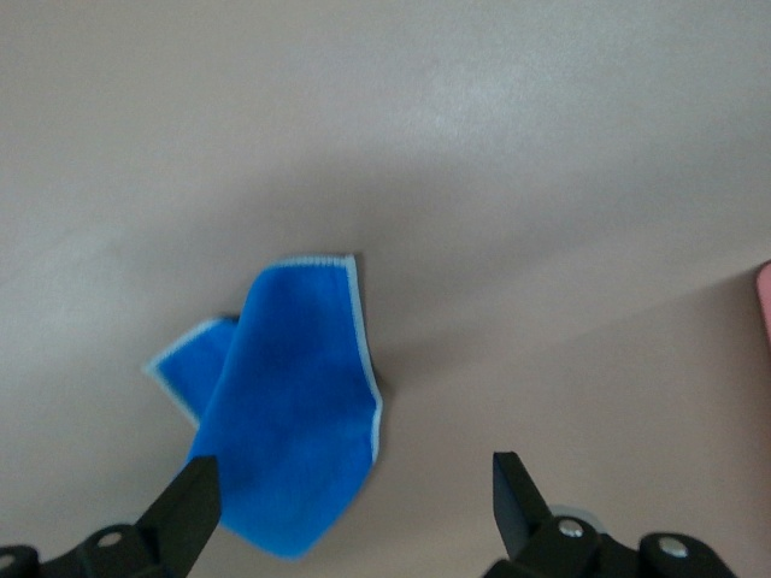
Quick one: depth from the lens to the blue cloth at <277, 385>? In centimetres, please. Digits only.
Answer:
29.9
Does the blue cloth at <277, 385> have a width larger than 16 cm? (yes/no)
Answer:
No
